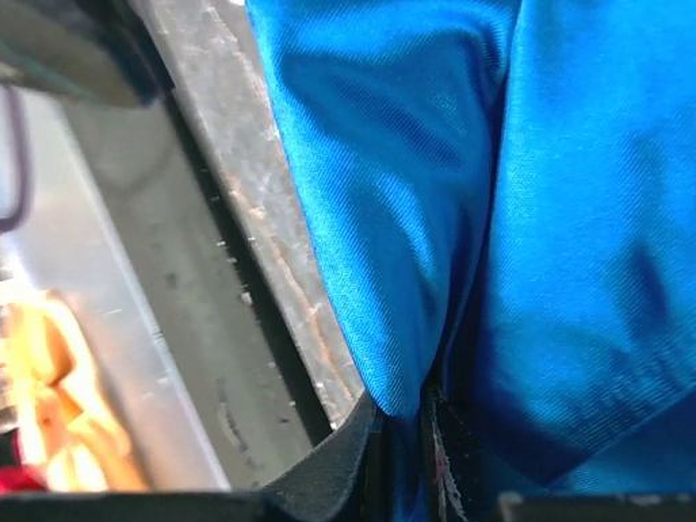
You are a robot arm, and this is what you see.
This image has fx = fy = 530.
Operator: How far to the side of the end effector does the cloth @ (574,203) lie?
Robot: Right by 3.2 centimetres
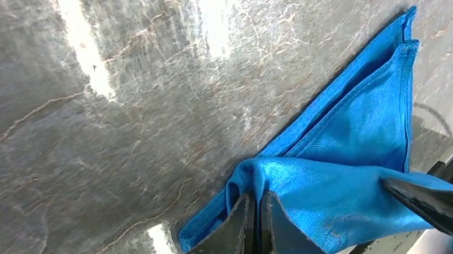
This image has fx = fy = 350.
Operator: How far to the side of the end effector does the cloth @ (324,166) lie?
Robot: Right by 3.5 centimetres
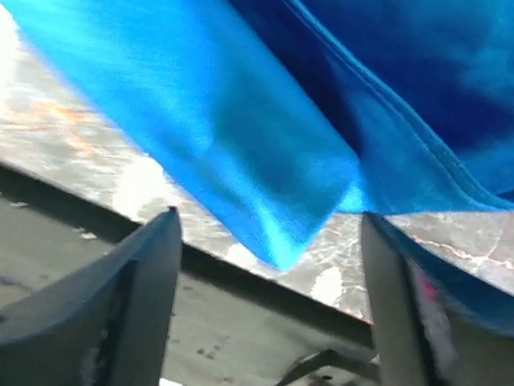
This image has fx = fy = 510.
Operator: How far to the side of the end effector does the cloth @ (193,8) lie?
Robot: Left by 1.8 centimetres
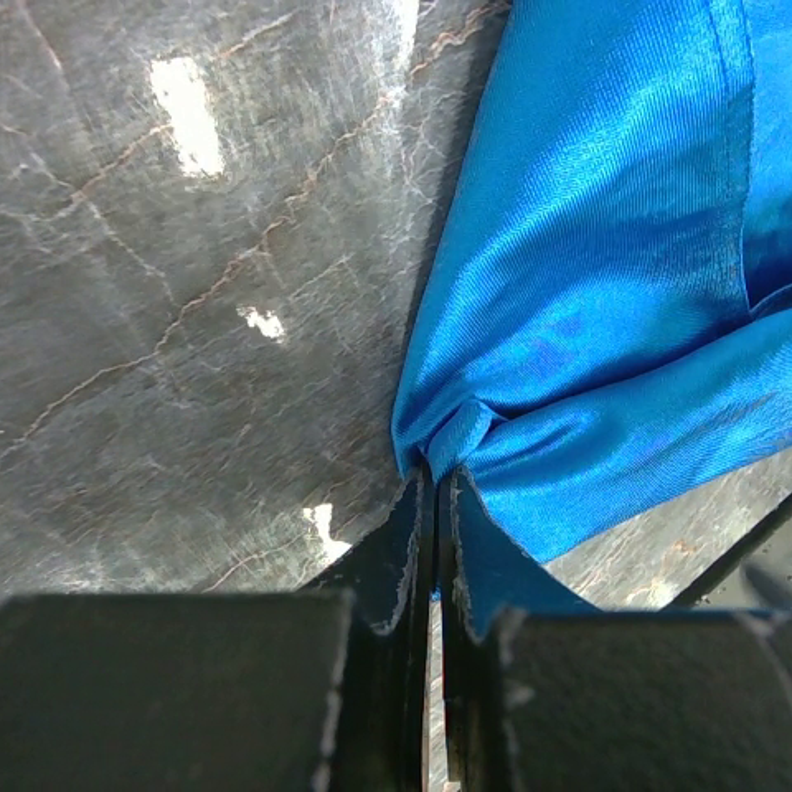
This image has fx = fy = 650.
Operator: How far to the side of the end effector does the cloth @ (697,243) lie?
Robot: Right by 6.9 centimetres
